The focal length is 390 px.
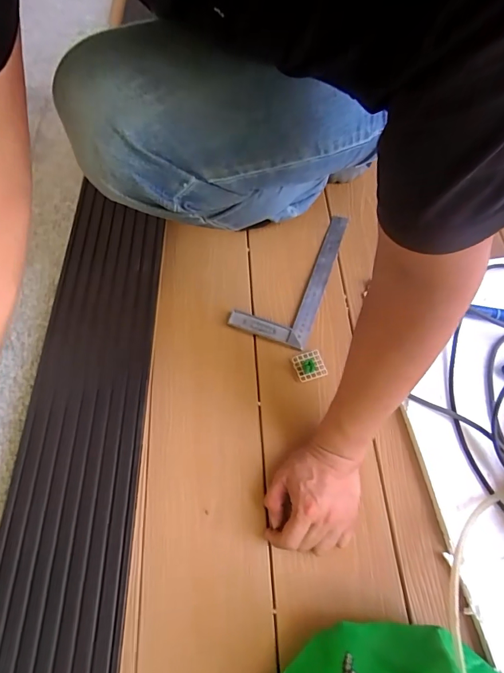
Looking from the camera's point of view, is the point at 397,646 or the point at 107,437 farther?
the point at 107,437

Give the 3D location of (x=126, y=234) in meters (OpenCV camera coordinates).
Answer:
(-0.210, -0.171, 0.654)

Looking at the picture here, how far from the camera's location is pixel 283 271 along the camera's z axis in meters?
0.663

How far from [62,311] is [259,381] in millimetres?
309

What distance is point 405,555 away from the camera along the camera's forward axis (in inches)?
19.08

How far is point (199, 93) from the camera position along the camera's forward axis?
12.14 inches

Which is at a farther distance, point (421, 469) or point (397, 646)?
point (421, 469)

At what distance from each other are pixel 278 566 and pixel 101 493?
0.231m

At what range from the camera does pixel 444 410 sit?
21.30 inches

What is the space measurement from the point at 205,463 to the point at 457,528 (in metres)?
0.319

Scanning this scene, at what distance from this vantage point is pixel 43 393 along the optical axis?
20.54 inches

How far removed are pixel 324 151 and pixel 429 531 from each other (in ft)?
1.539

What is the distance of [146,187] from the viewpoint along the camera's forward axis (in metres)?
0.342

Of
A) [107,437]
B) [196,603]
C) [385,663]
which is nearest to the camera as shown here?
[385,663]

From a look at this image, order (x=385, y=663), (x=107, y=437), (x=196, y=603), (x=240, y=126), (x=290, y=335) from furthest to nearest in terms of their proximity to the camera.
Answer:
(x=290, y=335) > (x=107, y=437) > (x=196, y=603) > (x=385, y=663) > (x=240, y=126)

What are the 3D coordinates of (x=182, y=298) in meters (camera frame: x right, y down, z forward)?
(-0.113, -0.061, 0.631)

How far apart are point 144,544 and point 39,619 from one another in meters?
0.122

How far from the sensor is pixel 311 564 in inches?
18.38

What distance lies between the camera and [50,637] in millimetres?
408

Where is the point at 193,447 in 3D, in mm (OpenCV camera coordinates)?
(-77, 148, 519)

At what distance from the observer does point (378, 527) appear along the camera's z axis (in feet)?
1.625

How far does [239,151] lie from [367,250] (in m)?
0.417

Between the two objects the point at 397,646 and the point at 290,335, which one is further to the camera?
the point at 290,335
